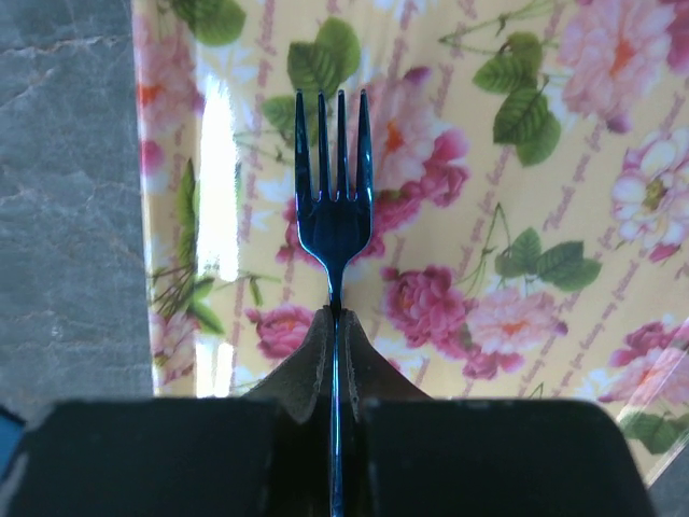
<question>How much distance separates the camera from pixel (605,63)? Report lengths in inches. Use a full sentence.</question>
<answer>Along the camera's viewing axis, pixel (605,63) is 4.5 in out.</answer>
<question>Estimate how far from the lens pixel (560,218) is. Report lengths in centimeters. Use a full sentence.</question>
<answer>The z-distance from the camera to pixel (560,218) is 13.7 cm.</answer>
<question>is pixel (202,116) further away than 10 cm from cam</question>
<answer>Yes</answer>
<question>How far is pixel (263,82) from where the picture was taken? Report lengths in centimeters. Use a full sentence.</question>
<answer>The camera is separated from pixel (263,82) by 12.0 cm.</answer>
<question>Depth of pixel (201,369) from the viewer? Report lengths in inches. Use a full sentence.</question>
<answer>Pixel (201,369) has a depth from the camera of 6.8 in.</answer>
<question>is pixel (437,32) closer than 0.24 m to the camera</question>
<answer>Yes</answer>
